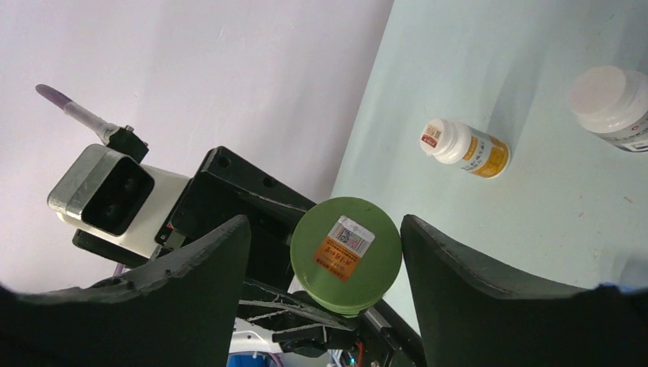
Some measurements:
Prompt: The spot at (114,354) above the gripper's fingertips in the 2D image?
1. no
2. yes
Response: 1

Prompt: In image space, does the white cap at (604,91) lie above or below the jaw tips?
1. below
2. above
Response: 2

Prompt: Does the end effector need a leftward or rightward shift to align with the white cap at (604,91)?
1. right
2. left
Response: 1

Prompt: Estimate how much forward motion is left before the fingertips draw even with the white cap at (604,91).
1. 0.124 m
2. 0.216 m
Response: 1

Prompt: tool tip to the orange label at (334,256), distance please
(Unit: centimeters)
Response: 1.6 cm

